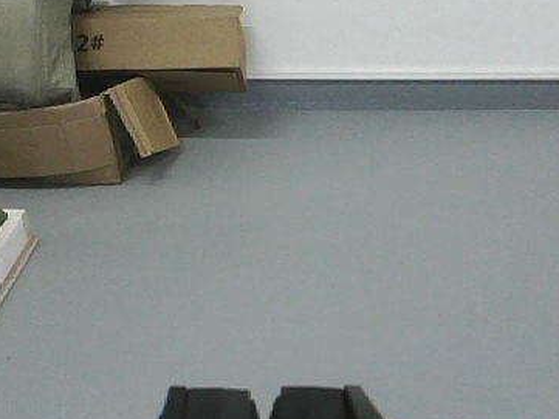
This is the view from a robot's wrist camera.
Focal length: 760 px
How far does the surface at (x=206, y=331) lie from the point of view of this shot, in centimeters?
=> about 157.1 cm
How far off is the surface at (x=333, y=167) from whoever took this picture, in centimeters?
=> about 222.9 cm
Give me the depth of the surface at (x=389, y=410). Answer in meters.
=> about 1.340 m
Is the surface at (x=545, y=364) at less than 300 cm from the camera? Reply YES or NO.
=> YES
